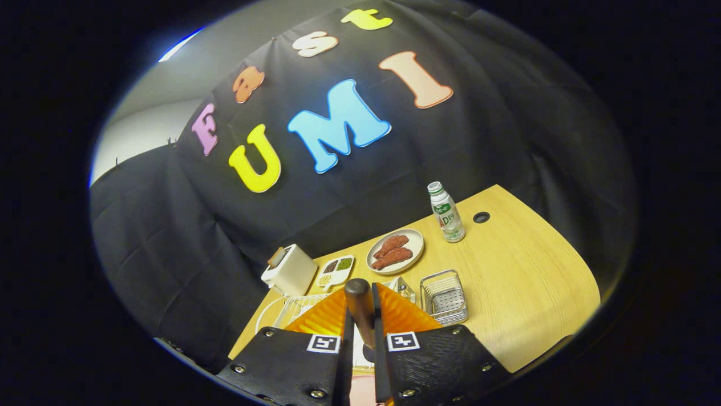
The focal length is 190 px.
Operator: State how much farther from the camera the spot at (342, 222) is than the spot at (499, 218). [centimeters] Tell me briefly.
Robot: Close to 36.0 centimeters.
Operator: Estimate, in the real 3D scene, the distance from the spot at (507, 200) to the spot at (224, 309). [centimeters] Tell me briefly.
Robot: I get 151.5 centimeters.
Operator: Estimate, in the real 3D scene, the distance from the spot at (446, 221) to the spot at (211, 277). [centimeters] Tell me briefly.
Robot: Looks like 123.8 centimeters.
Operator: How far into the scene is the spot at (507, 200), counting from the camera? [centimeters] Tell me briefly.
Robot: 47.8 centimeters from the camera.
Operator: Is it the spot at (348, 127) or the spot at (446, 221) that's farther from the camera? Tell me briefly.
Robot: The spot at (348, 127) is farther.
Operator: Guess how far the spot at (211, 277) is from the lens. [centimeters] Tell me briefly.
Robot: 75.7 centimeters.
